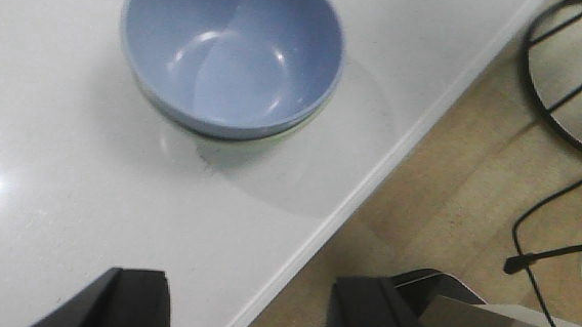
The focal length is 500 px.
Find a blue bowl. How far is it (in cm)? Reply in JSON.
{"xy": [235, 49], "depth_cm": 36.5}
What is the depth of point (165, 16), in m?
0.331
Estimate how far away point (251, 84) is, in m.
0.367
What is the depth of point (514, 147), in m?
1.228
